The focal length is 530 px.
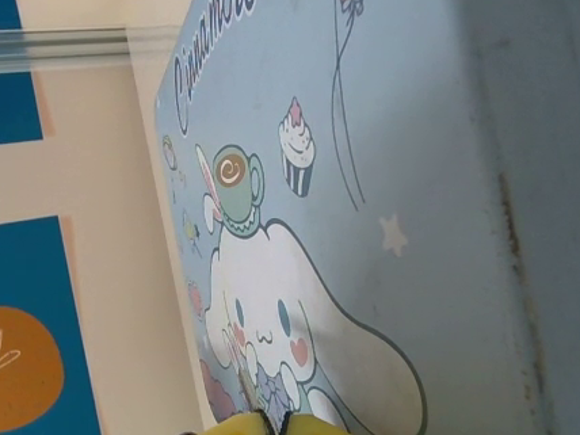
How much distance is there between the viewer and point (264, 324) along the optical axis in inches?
4.77

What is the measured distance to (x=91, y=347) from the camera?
713 mm

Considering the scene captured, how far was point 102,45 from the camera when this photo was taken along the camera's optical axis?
0.766 m

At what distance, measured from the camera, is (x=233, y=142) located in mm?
117

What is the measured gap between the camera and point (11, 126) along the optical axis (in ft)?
2.369

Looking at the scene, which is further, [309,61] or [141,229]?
[141,229]

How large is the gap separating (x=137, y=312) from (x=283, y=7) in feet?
2.329

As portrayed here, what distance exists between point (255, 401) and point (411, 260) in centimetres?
9.0

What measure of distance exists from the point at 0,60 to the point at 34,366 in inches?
16.40

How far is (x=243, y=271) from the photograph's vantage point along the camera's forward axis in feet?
0.420

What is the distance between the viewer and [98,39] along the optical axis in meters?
0.762

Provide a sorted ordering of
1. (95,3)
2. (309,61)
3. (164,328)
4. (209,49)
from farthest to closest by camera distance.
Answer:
(164,328)
(95,3)
(209,49)
(309,61)

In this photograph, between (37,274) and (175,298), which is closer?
(37,274)

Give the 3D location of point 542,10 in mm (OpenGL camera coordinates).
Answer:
(27, 22, -59)

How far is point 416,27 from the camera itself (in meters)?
0.060

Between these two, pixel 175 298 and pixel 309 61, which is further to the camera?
pixel 175 298

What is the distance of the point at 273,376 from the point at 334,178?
61mm

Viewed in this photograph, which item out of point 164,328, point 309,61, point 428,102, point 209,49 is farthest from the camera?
point 164,328

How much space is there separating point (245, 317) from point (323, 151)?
6.3 cm

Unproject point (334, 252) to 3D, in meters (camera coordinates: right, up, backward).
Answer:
(0.007, -0.006, -0.085)

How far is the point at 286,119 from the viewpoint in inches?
3.63

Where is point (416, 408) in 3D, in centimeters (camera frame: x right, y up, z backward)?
(1.7, -2.6, -7.1)

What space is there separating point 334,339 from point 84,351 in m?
0.702
